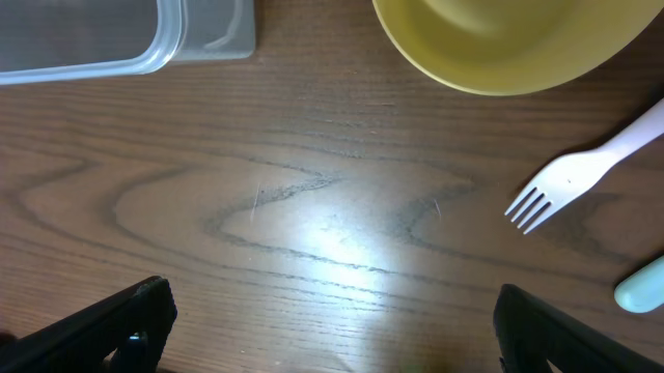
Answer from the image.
Aligning with the yellow bowl @ x=496, y=47. Lateral correction? Vertical correction? Round it.
Answer: 3 inches right, 3 inches up.
Along the gripper's pointing direction, how far is the fingertip plane from the yellow bowl @ x=496, y=47? Round it.
Answer: Approximately 5 inches.
What move do the gripper fingers need, in their own frame, to reach the fork @ x=575, y=171? Round it.
Answer: 5 inches right, 0 inches up, 4 inches forward.
